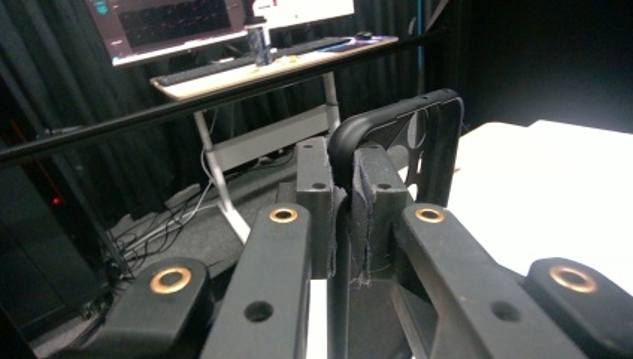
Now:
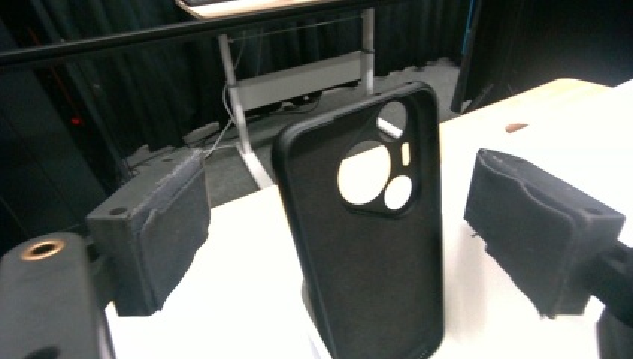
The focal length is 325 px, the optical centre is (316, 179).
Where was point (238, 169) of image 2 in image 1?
[221, 228]
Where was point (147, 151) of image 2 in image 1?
[129, 221]
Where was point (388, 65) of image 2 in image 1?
[354, 111]
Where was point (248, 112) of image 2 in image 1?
[227, 172]
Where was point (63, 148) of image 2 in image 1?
[47, 231]
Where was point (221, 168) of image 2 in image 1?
[205, 229]
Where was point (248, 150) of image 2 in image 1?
[229, 208]
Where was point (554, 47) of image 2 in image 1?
[492, 85]
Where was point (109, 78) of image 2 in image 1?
[89, 155]
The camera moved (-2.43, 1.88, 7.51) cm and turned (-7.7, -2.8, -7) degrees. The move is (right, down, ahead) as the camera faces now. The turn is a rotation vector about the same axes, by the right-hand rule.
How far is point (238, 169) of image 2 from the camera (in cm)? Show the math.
Same point in image 1: (221, 228)
Lens distortion: small
Corrected for the turn = (221, 228) rotated by (7.7, 2.8, 7) degrees = (236, 173)
Parallax in y = 173 - 169 = 4 px, too small to triangulate
Depth by eye: about 163.0 cm
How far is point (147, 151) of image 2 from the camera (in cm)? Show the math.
Same point in image 1: (129, 221)
Lens distortion: small
Corrected for the turn = (129, 221) rotated by (7.7, 2.8, 7) degrees = (149, 155)
Parallax in y = 155 - 151 = 4 px, too small to triangulate
Depth by eye: about 187.1 cm
